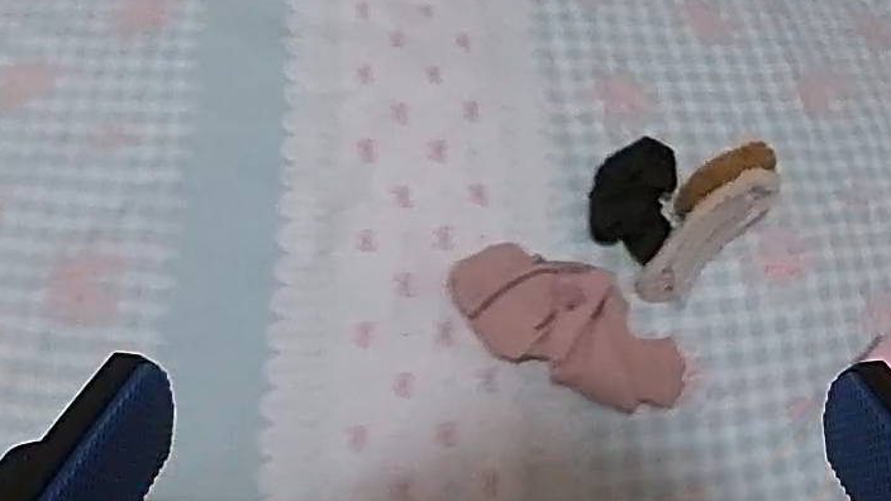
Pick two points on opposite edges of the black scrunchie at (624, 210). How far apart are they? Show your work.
Physical size ≈ 7.2 cm
Edges: (625, 244), (641, 139)
Size in the image = √((641 − 625)² + (244 − 139)²) = 106 px
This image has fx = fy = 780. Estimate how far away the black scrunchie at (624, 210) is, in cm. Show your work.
Distance from the camera = focal length × physical size ÷ size in the image = 780 × 7.2 ÷ 106 = 53.0 cm
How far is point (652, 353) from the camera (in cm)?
46.2
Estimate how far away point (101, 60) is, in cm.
52.7
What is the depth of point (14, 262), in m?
0.436
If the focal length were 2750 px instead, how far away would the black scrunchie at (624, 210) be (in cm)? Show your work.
Distance from the camera = focal length × physical size ÷ size in the image = 2750 × 7.2 ÷ 106 = 186.8 cm
